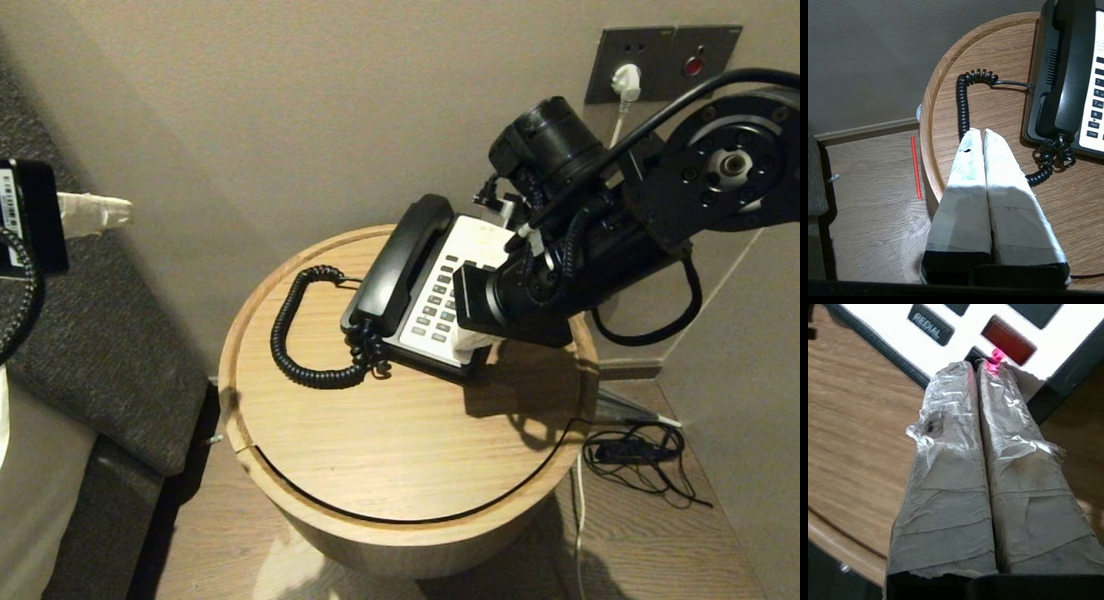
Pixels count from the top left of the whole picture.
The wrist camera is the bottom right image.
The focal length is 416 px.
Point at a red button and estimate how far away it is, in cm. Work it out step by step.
Pixel: (1008, 342)
Edge pixels: (987, 325), (1029, 358)
Size in pixels = √((1029 - 987)² + (358 - 325)²) = 53 px
Real size ≈ 1.4 cm
Distance from the camera = focal length · real size / size in pixels = 416 · 1.4 / 53 = 11.0 cm
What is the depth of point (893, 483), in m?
0.21
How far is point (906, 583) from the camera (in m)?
0.07
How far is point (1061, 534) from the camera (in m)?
0.08
